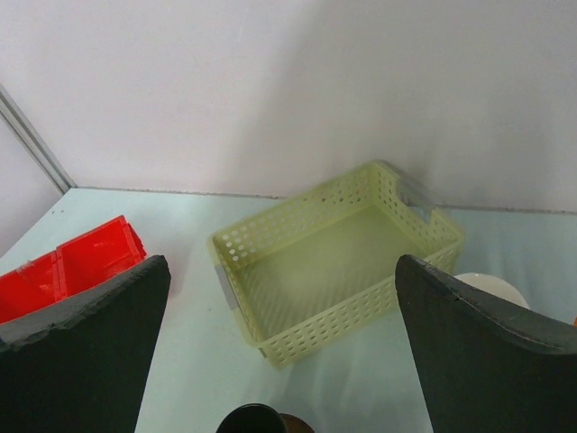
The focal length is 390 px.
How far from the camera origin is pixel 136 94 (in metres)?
0.68

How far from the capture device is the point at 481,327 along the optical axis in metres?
0.09

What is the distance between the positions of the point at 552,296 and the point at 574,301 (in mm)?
23

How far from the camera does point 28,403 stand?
6.7cm

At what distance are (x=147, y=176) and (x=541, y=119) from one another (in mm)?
708

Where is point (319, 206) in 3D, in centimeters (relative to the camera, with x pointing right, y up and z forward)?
(4.9, 1.6, 61.8)

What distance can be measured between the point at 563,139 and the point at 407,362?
35.7cm

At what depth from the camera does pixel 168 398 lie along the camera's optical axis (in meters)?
0.49

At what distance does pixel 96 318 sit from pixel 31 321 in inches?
0.52

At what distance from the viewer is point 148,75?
643mm

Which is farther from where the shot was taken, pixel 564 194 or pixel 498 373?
pixel 564 194

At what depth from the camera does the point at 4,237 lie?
0.83 metres

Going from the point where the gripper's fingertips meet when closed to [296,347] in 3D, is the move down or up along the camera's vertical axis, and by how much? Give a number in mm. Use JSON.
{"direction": "down", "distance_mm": 139}

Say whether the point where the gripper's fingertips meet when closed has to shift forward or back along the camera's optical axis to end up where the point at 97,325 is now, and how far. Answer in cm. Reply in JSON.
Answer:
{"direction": "back", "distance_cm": 5.8}

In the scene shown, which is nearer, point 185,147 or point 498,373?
point 498,373

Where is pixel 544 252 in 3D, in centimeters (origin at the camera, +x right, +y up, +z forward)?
(34.6, -4.8, 52.7)

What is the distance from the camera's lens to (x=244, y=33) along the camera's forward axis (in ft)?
1.78

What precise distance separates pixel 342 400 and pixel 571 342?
1.372 ft

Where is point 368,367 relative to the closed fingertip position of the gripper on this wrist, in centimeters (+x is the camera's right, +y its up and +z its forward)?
(9.8, -16.3, 31.4)

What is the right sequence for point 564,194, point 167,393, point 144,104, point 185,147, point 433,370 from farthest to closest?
point 185,147, point 144,104, point 564,194, point 167,393, point 433,370

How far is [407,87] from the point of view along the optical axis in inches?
20.76

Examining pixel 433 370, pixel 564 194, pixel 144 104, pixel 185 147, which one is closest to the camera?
pixel 433 370

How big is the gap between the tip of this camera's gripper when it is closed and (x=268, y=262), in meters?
0.47

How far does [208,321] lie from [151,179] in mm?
401

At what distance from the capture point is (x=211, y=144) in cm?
70.8

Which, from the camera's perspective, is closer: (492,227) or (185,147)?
(492,227)

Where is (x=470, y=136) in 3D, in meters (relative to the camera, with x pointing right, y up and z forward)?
(0.255, 0.112, 0.548)
